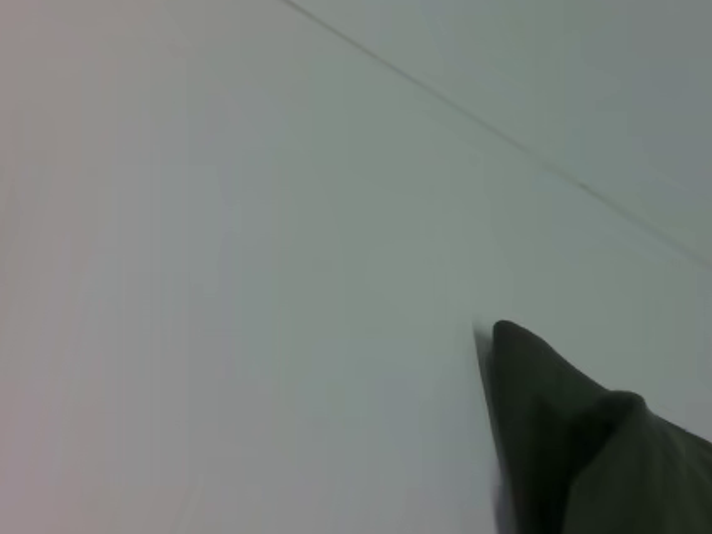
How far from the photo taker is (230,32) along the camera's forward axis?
29.6 centimetres

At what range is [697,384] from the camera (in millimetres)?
339

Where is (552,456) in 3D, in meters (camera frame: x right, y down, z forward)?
(0.050, 0.048, 0.255)

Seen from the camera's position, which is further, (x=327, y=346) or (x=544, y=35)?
(x=544, y=35)

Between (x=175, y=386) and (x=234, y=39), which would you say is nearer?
(x=175, y=386)

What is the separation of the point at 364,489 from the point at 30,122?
10.7cm

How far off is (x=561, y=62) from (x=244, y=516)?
1.015 feet

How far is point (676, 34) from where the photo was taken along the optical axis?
1.949 ft

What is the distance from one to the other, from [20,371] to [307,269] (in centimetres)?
8.3

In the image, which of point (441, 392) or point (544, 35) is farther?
point (544, 35)

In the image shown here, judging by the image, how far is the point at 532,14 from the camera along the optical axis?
46.5cm

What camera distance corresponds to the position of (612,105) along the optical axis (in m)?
0.454

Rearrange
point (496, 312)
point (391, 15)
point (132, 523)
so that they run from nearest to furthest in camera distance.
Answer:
point (132, 523), point (496, 312), point (391, 15)

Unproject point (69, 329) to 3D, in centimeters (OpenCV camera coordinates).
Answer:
(-5.4, 1.2, 19.7)

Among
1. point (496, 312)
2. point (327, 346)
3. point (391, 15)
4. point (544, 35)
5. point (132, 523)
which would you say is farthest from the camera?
point (544, 35)

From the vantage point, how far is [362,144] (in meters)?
0.303

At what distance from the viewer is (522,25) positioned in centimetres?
44.6

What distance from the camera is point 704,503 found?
0.922ft

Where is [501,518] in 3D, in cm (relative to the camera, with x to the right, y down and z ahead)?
(3.4, 5.9, 23.7)

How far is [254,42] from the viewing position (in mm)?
300

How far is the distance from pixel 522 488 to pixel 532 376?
0.034 m

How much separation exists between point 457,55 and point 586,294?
11.2cm

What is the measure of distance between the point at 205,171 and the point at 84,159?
0.107 feet
